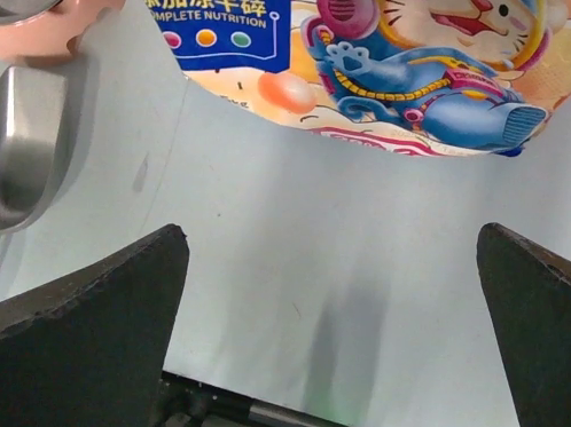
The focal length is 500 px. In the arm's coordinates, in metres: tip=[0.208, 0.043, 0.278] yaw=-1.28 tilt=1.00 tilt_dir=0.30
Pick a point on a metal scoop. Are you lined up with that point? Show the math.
Metal scoop: pixel (8, 155)
Where the gripper would land if it went straight down: (338, 230)
Error right in the image ≈ -0.284 m
Error up in the image ≈ 0.065 m
Image right, in the arm's axes = (cos(yaw), sin(yaw)) = (cos(-1.28), sin(-1.28)) = (0.287, -0.958)
Image up, in the arm's axes = (-sin(yaw), cos(yaw)) = (0.958, 0.287)
Move = error right · image right + error up · image up = -0.284 · (0.287, -0.958) + 0.065 · (0.958, 0.287) = (-0.019, 0.291) m
Goal = tip + move = (0.208, 0.043) + (-0.019, 0.291) = (0.189, 0.334) m
Length of the move = √((-0.019)² + 0.291²) = 0.292 m
Lined up (within 0.02 m)? 0.292 ≥ 0.02, so no
